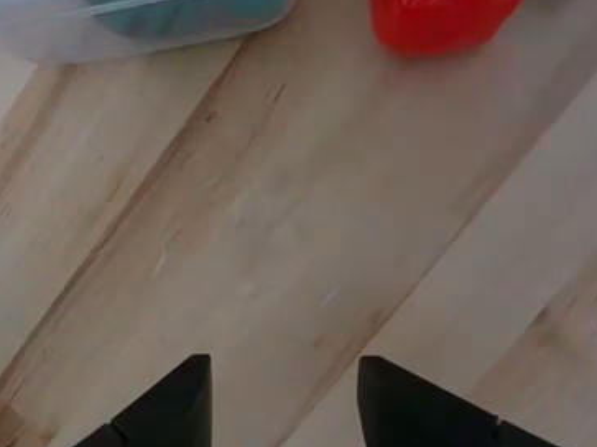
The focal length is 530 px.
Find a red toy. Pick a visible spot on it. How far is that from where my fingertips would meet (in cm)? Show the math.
Where the fingertips would meet: at (288, 385), depth ~ 11.0 cm
Red toy: at (430, 23), depth ~ 20.7 cm
Ahead = object depth - fingertip depth = 20.7 - 11.0 = 9.7 cm
Right of the fingertips ~ 6.5 cm
Down from the fingertips ~ -12.5 cm
Distance = sqrt(ahead**2 + right**2 + down**2) = sqrt(9.7**2 + 6.5**2 + (-12.5)**2) = 17.1 cm
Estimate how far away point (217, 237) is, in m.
0.265
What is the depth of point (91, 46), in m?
0.261
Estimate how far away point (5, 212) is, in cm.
29.7
